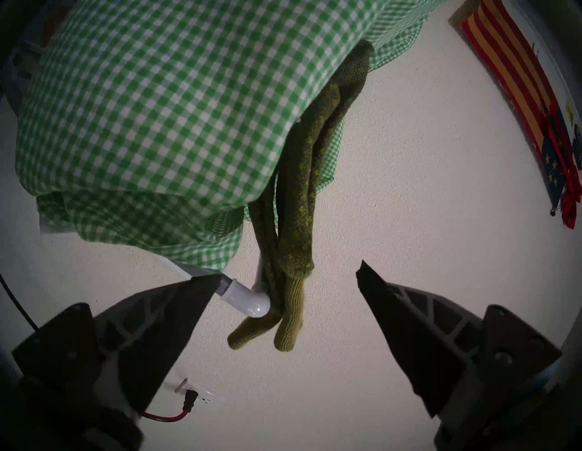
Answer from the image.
The gloves at 295,194 — depth? (in cm) Just the number. -> 12.4
how far away is the point at 274,147 from the gloves at 295,194
(in cm) Just the number. -> 3.8
How far off is the point at 206,334 from the point at 361,18? (in cm) Just the number. -> 56.4
Which one is less deep in the scene, the point at 386,171 or the point at 361,18? -> point at 361,18
